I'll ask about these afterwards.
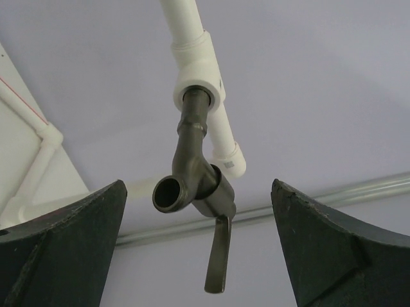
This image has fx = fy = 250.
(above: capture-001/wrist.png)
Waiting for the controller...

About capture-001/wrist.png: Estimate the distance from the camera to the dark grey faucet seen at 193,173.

15.0 cm

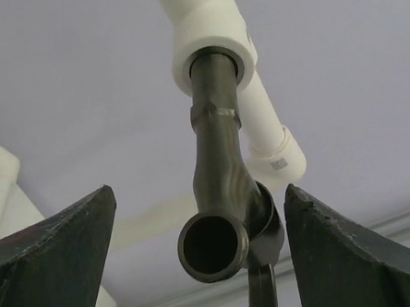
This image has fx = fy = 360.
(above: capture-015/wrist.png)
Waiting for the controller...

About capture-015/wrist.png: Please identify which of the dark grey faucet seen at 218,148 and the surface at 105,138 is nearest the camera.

the dark grey faucet seen at 218,148

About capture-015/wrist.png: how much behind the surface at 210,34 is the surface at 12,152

38.1 cm

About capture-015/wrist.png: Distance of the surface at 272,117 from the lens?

21.5 cm

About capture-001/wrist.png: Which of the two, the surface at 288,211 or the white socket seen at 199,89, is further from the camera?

the white socket seen at 199,89

